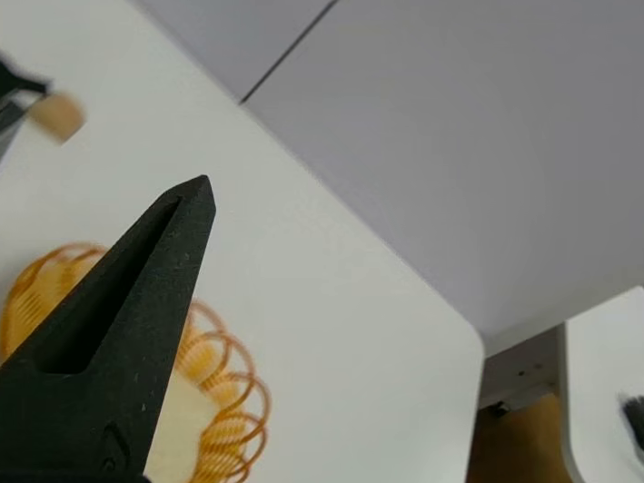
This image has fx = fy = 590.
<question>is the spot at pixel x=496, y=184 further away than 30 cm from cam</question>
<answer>yes</answer>
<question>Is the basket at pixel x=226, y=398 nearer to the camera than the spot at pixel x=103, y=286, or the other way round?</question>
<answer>It's the spot at pixel x=103, y=286.</answer>
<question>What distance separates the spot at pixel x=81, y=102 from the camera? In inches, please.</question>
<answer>19.9 in.</answer>
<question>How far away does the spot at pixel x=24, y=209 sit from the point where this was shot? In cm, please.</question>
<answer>The depth is 43.0 cm.</answer>
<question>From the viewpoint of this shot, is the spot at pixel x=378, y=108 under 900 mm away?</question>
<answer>yes</answer>
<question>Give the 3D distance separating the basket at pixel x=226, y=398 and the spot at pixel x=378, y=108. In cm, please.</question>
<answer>Looks like 32.6 cm.</answer>
